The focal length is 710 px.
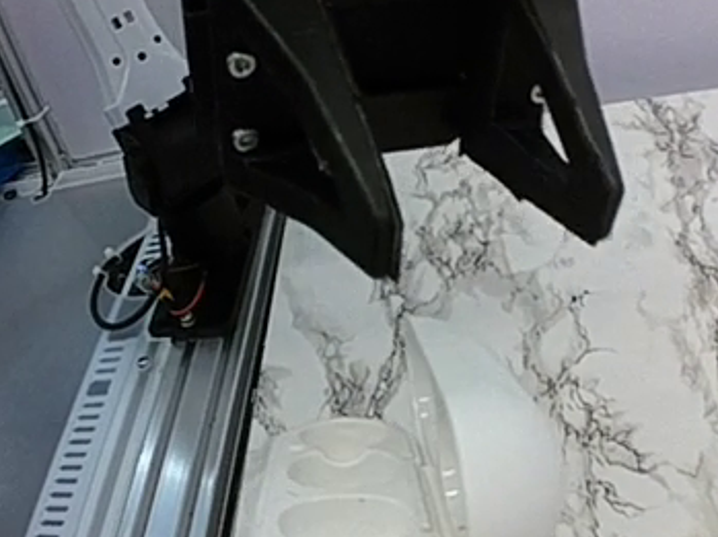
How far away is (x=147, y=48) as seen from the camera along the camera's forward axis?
1.500 ft

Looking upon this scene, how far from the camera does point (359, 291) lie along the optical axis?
1.691 feet

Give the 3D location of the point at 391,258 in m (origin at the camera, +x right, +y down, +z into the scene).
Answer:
(0.006, -0.002, 0.127)

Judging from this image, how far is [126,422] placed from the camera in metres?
0.460

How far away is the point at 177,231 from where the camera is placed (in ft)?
1.755

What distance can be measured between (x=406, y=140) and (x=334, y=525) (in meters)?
0.137

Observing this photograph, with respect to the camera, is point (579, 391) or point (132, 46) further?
point (132, 46)

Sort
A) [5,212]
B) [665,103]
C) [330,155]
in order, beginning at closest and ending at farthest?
[330,155], [665,103], [5,212]

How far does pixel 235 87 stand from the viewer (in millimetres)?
163

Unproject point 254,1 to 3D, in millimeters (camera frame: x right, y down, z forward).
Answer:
(-22, -55, 138)

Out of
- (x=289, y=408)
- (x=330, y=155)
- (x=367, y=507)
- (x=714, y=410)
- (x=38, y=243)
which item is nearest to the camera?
(x=367, y=507)

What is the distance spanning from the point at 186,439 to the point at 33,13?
49.3cm

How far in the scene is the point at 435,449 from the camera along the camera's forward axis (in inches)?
3.41

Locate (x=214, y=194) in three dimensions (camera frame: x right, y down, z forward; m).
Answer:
(-0.109, -0.056, 0.529)

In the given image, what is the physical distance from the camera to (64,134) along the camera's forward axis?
0.757 metres

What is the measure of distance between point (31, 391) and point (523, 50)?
47.2 cm

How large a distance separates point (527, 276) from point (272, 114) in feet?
1.158

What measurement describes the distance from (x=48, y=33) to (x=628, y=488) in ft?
2.239

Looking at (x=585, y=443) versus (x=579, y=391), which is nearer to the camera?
(x=585, y=443)

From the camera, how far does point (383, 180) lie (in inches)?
4.97

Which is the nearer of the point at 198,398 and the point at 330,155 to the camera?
the point at 330,155

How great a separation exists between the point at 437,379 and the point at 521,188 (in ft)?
0.304

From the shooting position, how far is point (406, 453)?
3.80 inches
